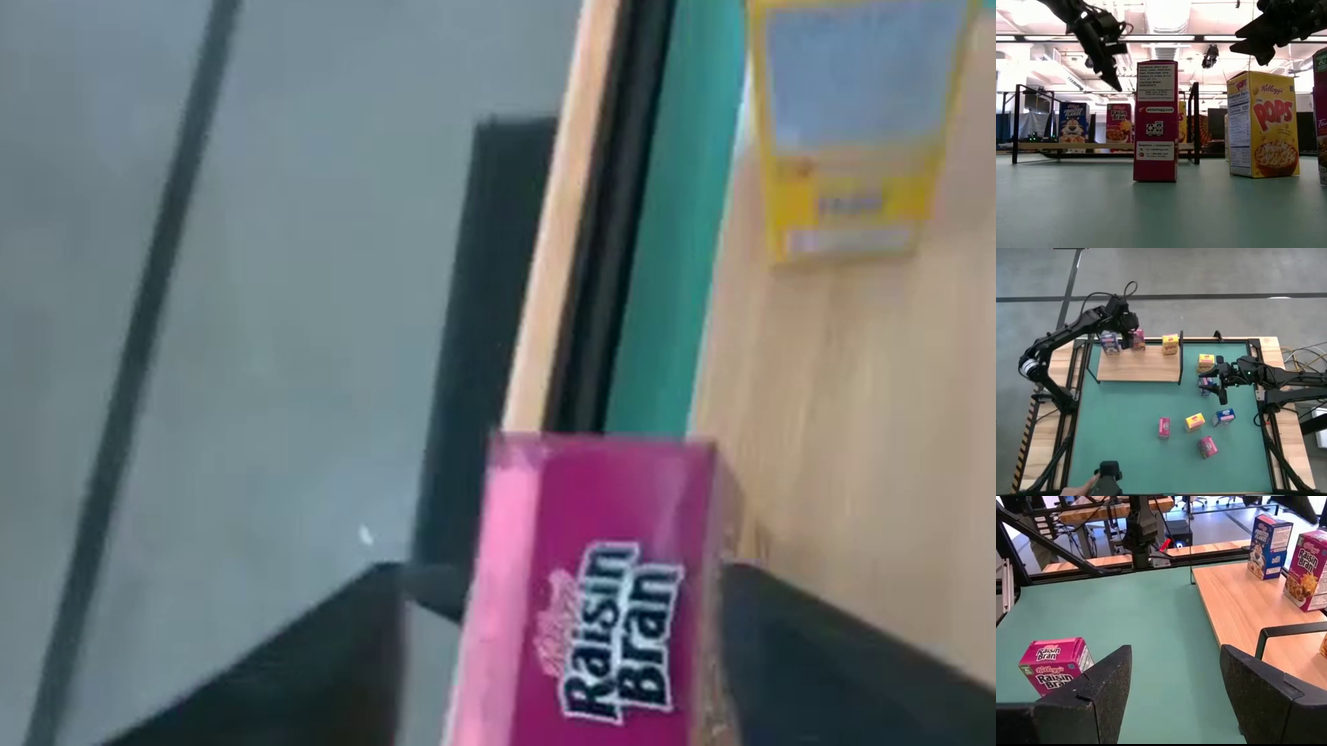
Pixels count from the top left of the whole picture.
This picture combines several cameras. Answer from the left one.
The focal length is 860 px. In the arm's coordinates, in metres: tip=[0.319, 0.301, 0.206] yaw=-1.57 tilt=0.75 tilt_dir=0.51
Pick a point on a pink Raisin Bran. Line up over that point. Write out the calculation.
Pink Raisin Bran: pixel (592, 627)
Where the gripper would land: (642, 622)
Gap right in the picture ≈ -0.009 m
Gap up in the picture ≈ -0.001 m
Picture right, in the arm's axes = (cos(yaw), sin(yaw)) = (cos(-1.57), sin(-1.57)) = (0.001, -1.000)
Picture up, in the arm's axes = (-sin(yaw), cos(yaw)) = (1.000, 0.001)
Move = gap right × picture right + gap up × picture up = -0.009 × (0.001, -1.000) + (-0.001) × (1.000, 0.001) = (-0.001, 0.009) m
New position = tip + move = (0.319, 0.301) + (-0.001, 0.009) = (0.318, 0.310) m
Length of the move = √((-0.001)² + 0.009²) = 0.009 m
Lined up to begin with (within 0.02 m)? 0.009 < 0.02, so yes
